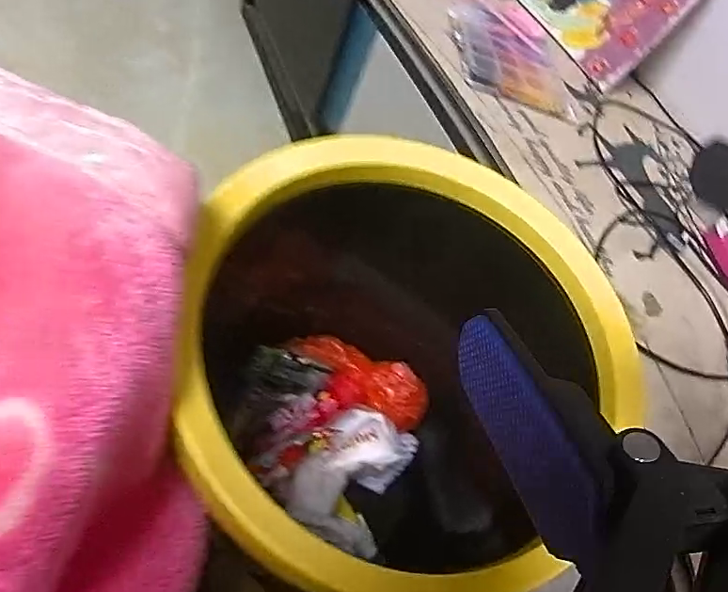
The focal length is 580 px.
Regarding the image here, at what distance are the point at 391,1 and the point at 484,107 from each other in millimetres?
209

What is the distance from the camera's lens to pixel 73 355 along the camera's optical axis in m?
0.163

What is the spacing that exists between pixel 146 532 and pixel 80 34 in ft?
3.991

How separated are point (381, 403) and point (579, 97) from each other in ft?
1.523

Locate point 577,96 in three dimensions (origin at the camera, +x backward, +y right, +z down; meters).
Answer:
(-0.672, 0.282, -0.232)

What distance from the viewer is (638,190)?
1.951ft

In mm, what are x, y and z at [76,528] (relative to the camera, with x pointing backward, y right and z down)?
(-150, -80, 75)

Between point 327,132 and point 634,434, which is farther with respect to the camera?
point 327,132

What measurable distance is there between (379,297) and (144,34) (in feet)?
3.390

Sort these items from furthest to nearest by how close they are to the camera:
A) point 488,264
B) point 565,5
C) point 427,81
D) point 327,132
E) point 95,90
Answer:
point 95,90, point 327,132, point 565,5, point 427,81, point 488,264

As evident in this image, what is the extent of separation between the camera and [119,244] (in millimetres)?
191

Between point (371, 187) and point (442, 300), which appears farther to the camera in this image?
point (442, 300)

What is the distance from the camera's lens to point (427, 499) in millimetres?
478

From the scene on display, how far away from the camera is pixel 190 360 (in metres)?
0.233

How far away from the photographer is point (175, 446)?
0.220 metres

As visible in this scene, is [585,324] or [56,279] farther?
[585,324]

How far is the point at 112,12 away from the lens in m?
1.144

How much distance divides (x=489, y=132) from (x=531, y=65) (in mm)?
145

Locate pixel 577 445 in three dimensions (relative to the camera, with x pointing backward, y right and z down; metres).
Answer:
(-0.083, 0.033, 0.024)

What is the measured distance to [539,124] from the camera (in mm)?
596

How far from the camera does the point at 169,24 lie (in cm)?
118.5

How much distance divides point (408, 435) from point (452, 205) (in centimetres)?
21.1

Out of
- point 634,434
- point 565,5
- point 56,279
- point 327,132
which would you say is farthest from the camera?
point 327,132
